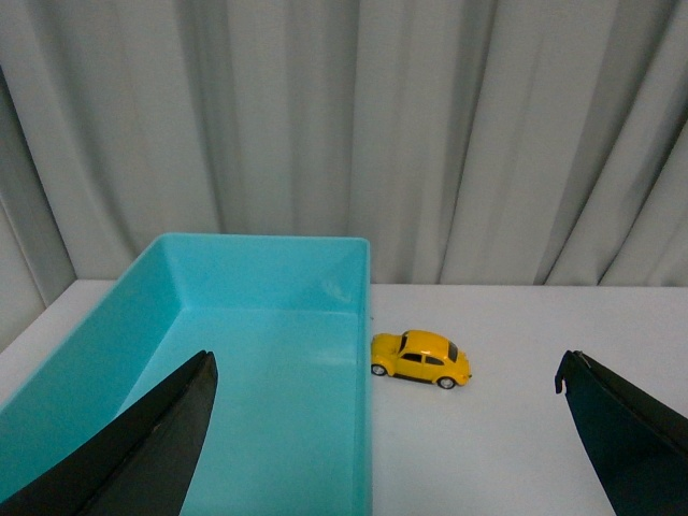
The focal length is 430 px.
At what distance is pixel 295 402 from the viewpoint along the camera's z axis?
0.409 metres

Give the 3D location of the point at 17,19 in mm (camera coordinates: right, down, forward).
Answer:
(-310, -232, 406)

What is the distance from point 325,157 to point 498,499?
37.5 centimetres

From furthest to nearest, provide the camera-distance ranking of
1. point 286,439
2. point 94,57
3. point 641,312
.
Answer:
point 641,312 → point 94,57 → point 286,439

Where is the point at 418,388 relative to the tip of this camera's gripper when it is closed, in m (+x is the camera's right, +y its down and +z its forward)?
(0.066, 0.103, 0.329)

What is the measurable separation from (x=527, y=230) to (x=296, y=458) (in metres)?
0.381

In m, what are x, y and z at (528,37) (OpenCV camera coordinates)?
(0.177, -0.218, 0.408)

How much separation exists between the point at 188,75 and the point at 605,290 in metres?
0.584

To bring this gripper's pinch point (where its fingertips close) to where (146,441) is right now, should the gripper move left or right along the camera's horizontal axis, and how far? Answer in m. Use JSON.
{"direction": "left", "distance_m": 0.042}

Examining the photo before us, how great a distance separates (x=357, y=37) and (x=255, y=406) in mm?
367

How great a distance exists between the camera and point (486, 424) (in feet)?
1.299

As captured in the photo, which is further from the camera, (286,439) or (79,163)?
(79,163)

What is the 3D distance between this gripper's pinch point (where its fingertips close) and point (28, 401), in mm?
310

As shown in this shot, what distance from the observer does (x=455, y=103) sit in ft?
1.499

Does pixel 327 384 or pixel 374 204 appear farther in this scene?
pixel 374 204

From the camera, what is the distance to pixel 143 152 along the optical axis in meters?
0.488

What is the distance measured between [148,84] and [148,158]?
8.4cm

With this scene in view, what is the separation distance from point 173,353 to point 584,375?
1.473 feet

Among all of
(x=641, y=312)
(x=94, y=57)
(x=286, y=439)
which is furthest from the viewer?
(x=641, y=312)

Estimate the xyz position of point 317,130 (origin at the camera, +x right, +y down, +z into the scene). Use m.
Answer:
(-0.029, -0.148, 0.476)

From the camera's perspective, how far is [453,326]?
516mm

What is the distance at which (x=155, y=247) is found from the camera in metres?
0.468

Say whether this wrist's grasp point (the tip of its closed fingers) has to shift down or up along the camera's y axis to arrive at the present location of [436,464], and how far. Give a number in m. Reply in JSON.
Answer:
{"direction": "down", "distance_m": 0.148}

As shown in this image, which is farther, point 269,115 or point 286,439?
point 269,115

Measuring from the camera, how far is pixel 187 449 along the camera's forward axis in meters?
0.086

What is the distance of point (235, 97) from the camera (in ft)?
1.476

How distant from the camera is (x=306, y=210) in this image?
20.87 inches
